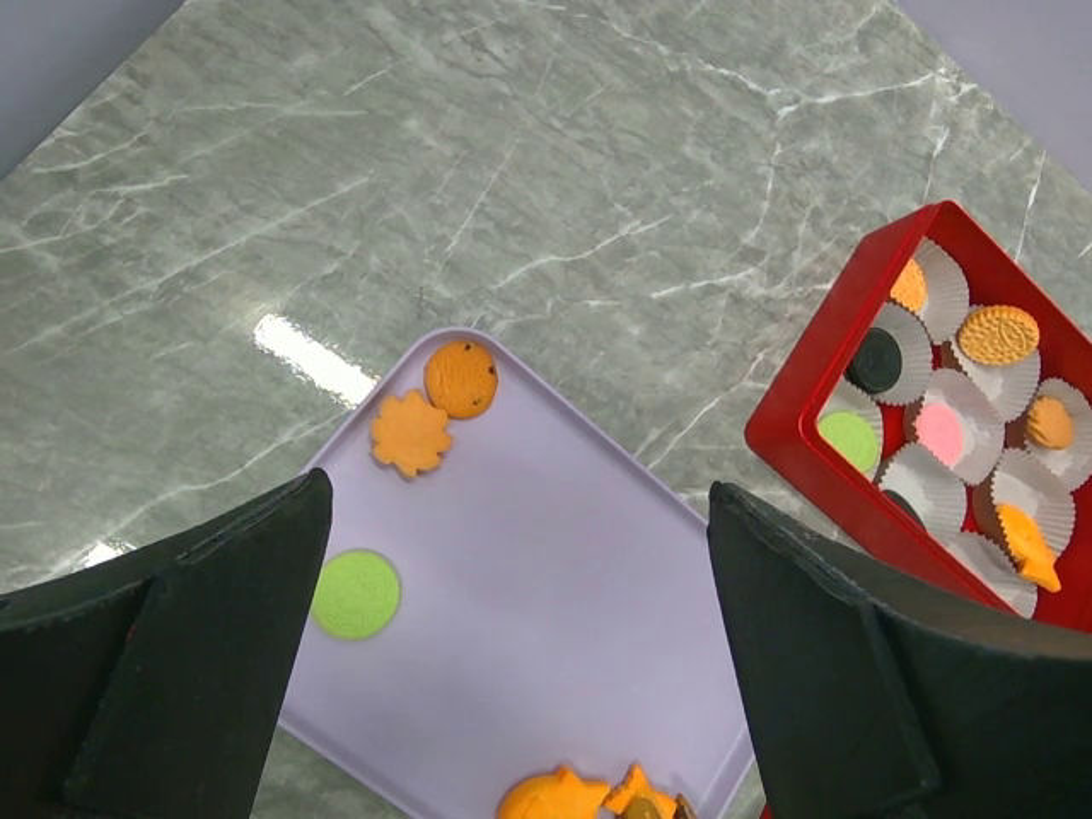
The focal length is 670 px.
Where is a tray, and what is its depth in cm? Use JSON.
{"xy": [555, 635], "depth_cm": 37.5}
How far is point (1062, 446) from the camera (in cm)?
49.3
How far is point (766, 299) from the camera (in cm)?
45.1
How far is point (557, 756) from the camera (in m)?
0.367
